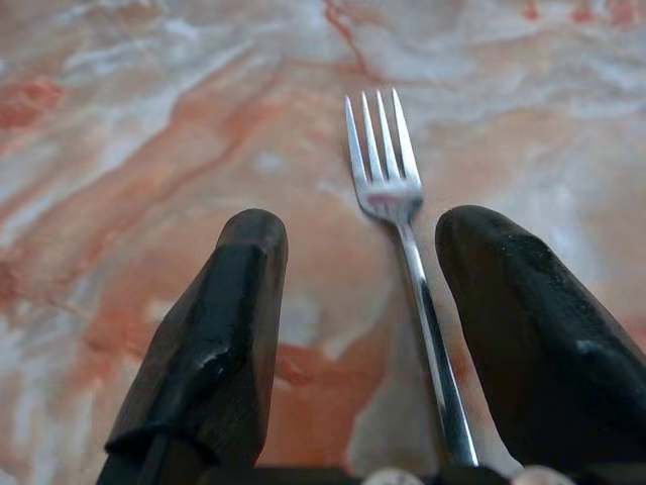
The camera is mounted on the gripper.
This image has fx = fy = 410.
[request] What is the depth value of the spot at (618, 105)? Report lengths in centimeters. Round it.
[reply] Approx. 16 centimeters
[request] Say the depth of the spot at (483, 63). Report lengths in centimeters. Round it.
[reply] Approx. 19 centimeters
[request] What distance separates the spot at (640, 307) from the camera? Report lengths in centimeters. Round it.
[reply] Approx. 11 centimeters
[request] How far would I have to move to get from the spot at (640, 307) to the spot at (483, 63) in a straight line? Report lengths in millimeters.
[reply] Approx. 132 millimeters
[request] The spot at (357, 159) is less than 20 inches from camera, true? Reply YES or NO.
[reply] YES
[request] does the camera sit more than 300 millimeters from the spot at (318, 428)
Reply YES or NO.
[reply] NO
